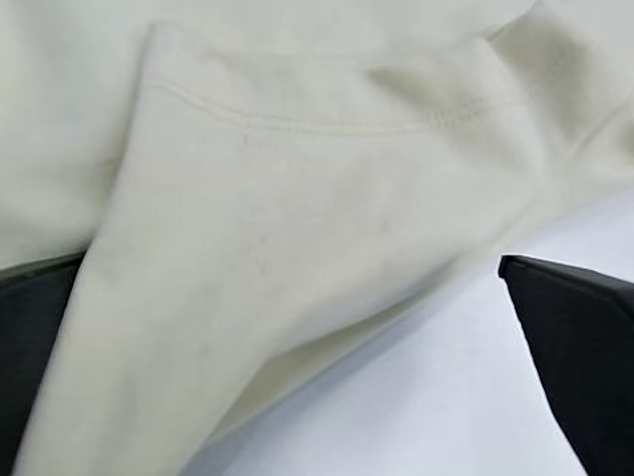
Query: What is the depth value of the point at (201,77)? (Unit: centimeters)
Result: The camera is 9.8 centimeters from the point at (201,77).
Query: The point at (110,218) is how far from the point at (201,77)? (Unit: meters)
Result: The distance is about 0.041 meters.
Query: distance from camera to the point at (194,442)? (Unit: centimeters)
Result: Roughly 7.8 centimeters.
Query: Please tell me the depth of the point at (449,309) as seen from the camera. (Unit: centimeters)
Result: It's about 11.6 centimeters away.
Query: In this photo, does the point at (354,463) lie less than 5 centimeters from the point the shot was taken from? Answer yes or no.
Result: no
